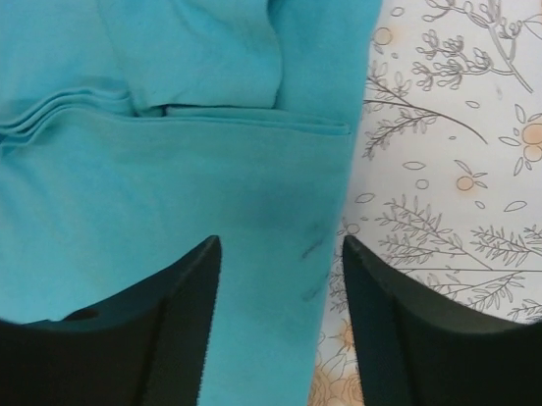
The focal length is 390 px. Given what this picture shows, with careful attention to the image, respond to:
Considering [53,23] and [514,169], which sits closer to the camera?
[514,169]

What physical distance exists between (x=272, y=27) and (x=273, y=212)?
3.78 inches

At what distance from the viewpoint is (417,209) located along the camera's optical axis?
210 millimetres

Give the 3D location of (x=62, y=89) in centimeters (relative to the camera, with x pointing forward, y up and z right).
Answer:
(22.6, 6.6, -12.1)

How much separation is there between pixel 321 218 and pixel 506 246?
0.103 metres

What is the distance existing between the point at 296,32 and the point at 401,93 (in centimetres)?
6.4

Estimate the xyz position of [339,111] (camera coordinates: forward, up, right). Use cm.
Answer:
(20.0, 4.8, 3.6)

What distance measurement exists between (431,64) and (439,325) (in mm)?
168

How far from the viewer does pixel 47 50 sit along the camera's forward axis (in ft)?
0.735

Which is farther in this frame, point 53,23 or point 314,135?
point 53,23

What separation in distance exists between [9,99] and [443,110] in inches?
9.91

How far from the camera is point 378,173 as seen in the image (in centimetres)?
21.0

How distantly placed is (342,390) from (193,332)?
0.166 m

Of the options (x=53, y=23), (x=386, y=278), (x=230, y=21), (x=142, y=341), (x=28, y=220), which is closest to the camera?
(x=142, y=341)

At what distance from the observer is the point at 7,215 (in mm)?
255

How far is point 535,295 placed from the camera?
0.209 meters

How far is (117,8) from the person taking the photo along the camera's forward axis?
0.201m

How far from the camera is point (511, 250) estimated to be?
0.206 m

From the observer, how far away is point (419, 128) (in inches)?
7.94

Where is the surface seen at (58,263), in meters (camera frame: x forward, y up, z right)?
(0.254, -0.039, -0.138)

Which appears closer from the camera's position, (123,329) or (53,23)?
(123,329)

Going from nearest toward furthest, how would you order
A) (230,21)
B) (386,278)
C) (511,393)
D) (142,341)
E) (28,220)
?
(511,393) → (142,341) → (386,278) → (230,21) → (28,220)

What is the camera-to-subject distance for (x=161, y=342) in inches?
3.27
